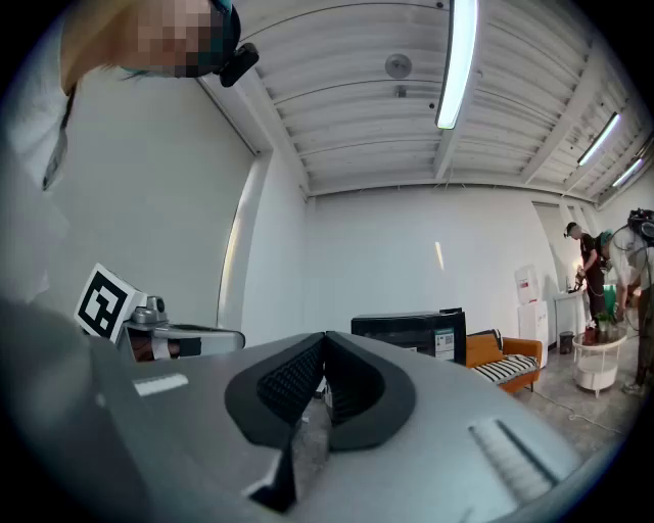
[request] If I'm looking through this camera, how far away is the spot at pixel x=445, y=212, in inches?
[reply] I'd say 69.3in.
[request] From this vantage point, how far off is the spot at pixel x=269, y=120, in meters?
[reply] Roughly 1.204m.
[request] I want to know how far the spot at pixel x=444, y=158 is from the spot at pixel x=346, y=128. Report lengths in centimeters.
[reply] Roughly 123.3cm in a straight line.
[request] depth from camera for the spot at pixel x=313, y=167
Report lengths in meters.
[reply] Somewhere near 1.985m.
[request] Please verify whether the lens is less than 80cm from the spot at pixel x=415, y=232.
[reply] No.
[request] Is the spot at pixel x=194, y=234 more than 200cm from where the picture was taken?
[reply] No.
